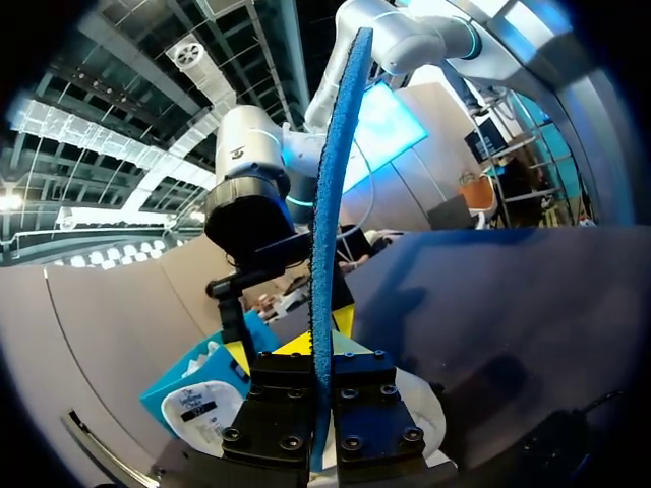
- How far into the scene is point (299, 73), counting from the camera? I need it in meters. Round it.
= 4.0
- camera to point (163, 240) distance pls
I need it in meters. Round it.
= 5.5
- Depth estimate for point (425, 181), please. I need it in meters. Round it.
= 1.8
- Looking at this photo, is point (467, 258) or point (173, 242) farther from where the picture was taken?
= point (173, 242)
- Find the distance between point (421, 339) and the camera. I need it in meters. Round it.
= 0.3
